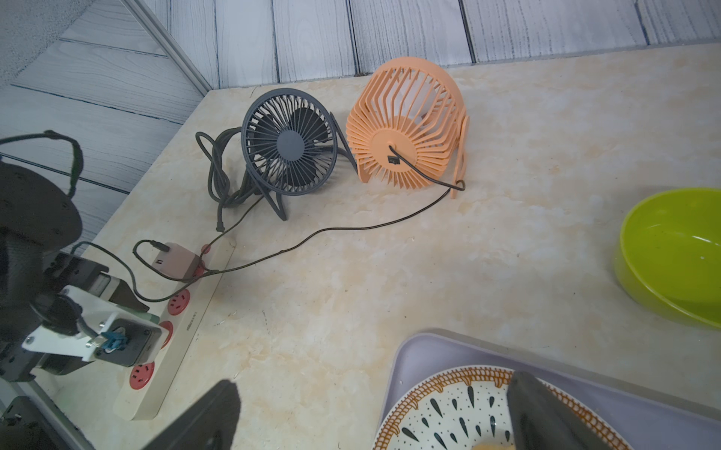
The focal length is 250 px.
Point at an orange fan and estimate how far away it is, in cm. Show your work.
Position in the image: (405, 124)
Opposite edges: (347, 119), (467, 125)
Span in the image = sqrt((467 - 347)^2 + (125 - 119)^2) = 120 px
True span ≈ 14.4 cm
Depth = focal length * true span / span in the image = 250 * 14.4 / 120 = 30.0 cm
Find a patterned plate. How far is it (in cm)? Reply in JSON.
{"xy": [448, 413], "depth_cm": 21.7}
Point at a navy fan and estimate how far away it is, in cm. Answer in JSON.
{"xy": [288, 141], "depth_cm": 35.0}
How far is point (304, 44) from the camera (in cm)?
52.6
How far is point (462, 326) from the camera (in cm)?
26.3
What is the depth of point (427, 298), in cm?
28.6
